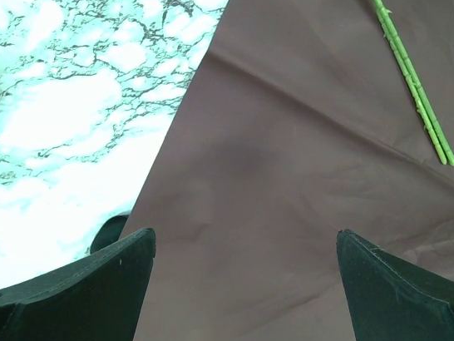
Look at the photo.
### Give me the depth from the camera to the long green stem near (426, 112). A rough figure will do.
about 319 mm

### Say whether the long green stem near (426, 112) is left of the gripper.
no

